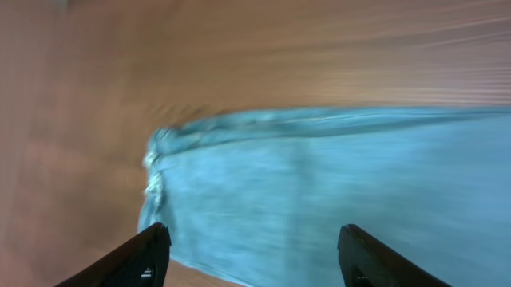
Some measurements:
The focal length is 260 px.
How far from the camera would you say the denim at pixel (267, 175) is? (in centimetres)
34.2

How far do I shift left or right to line up with the denim at pixel (267, 175)? (in centimetres)
1.7 right

